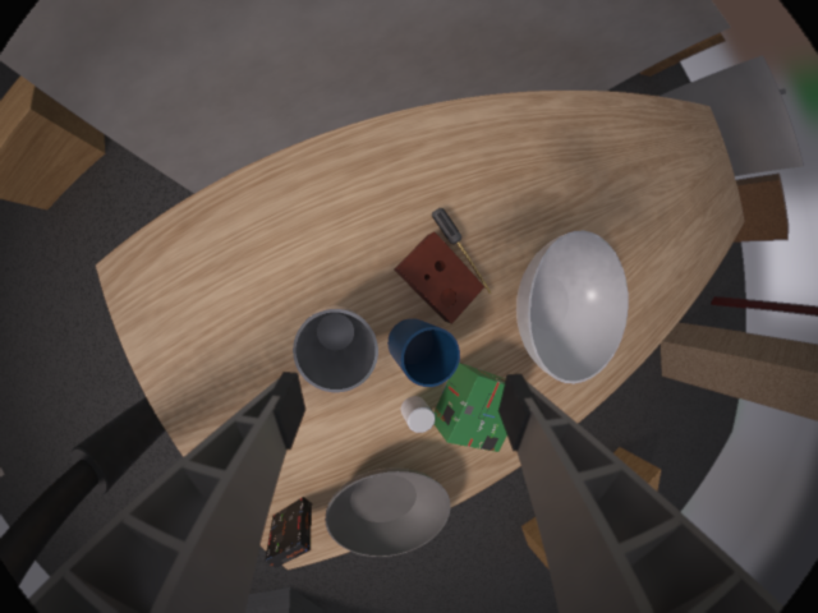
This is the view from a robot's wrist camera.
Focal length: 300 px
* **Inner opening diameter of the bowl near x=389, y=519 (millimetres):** 159
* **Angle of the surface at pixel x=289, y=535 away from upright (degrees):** 0
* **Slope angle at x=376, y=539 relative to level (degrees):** 49
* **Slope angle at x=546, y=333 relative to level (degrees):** 14
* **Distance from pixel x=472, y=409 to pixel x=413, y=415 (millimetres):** 65
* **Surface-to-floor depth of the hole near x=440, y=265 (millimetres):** 11
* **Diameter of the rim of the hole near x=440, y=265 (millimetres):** 13
